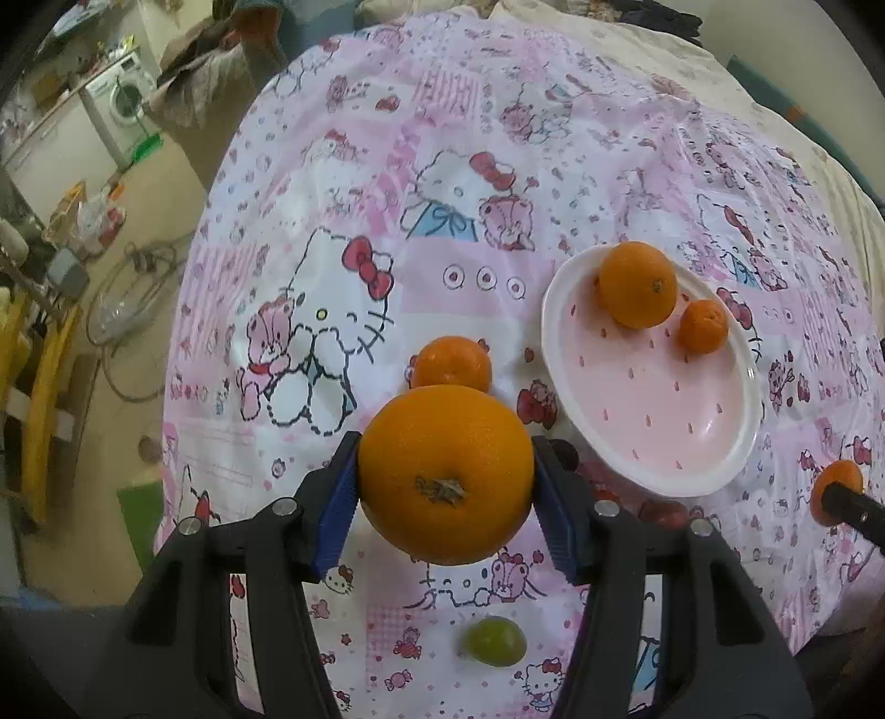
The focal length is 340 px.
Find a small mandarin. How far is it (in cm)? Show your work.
Position in the image: (452, 364)
Opposite edges: (414, 360), (491, 365)
Size in pixels = sqrt((491 - 414)^2 + (365 - 360)^2) = 77 px
True size ≈ 4.2 cm
Depth = focal length * true size / size in pixels = 340 * 4.2 / 77 = 18.5 cm
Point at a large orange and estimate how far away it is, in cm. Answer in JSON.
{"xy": [445, 475], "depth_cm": 8.7}
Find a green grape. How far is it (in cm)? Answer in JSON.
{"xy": [494, 640], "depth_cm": 12.5}
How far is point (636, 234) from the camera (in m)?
0.265
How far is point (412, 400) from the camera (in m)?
0.103
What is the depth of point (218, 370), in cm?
20.2
